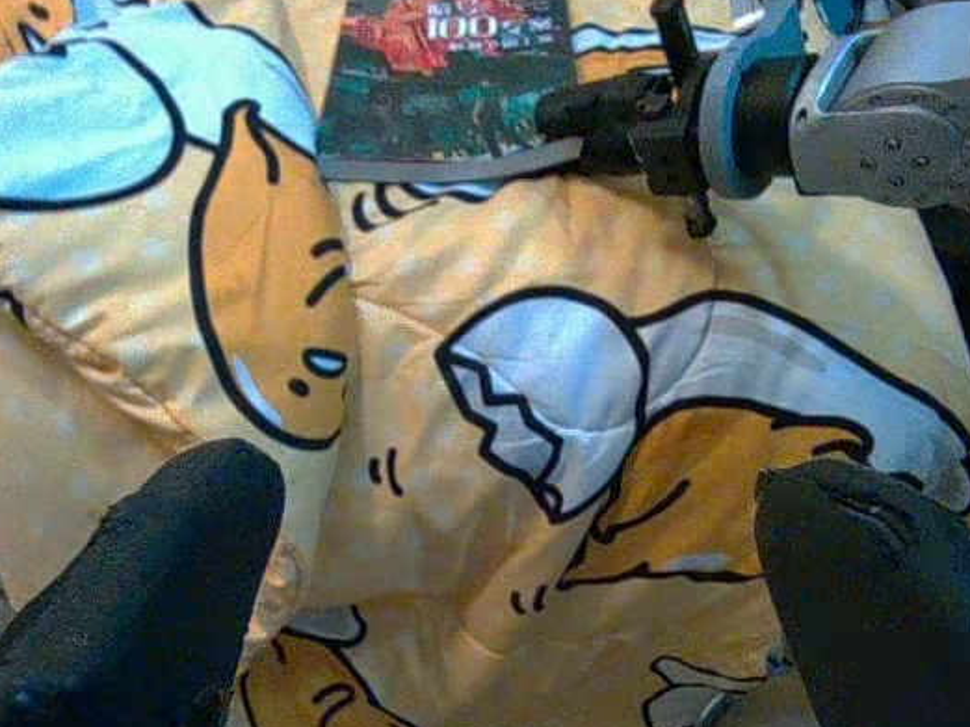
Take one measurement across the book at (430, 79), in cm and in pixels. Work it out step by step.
Real size ≈ 14.1 cm
Endpoints: (331, 79), (575, 79)
Size in pixels = 575 − 331 = 244 px
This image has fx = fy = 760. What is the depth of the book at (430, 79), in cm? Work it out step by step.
Distance from the camera = focal length × real size ÷ size in pixels = 760 × 14.1 ÷ 244 = 43.9 cm
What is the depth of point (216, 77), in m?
0.380
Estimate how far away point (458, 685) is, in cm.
49.2
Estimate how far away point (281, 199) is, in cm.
36.1
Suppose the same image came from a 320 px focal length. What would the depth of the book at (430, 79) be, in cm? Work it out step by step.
Distance from the camera = focal length × real size ÷ size in pixels = 320 × 14.1 ÷ 244 = 18.5 cm
